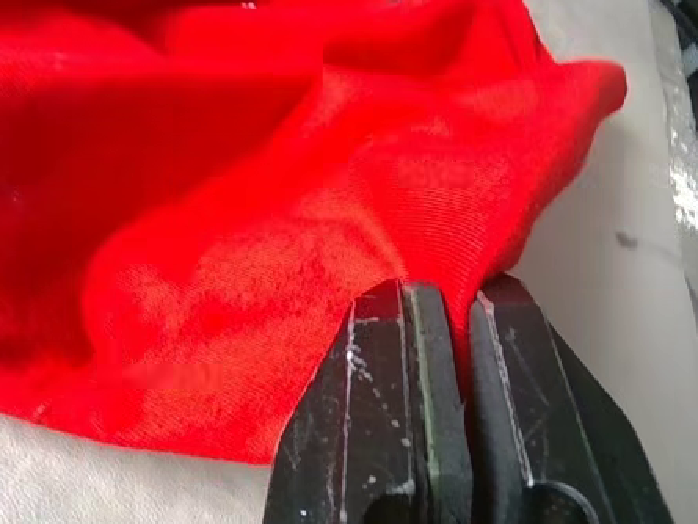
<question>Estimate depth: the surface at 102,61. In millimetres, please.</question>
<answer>126 millimetres</answer>
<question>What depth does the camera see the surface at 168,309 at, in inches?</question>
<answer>4.4 inches</answer>
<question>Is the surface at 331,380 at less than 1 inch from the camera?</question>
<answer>no</answer>
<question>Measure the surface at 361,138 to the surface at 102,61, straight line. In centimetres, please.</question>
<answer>5.9 centimetres</answer>
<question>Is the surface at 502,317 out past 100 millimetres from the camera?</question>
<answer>no</answer>
